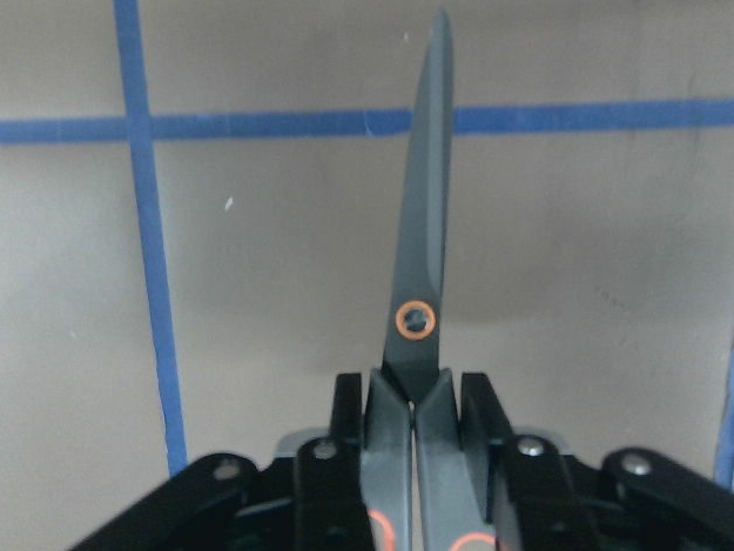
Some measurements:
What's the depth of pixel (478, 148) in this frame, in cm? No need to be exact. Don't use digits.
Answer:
twenty-one centimetres
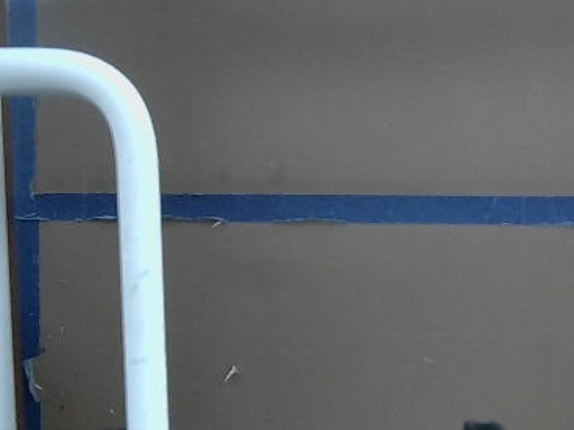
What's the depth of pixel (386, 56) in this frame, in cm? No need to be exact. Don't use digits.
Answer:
twenty-five centimetres
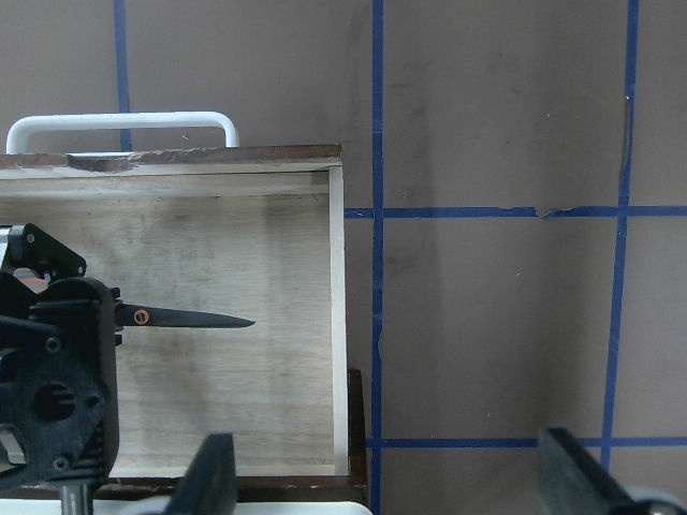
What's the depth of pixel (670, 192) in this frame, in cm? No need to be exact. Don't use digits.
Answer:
forty-eight centimetres
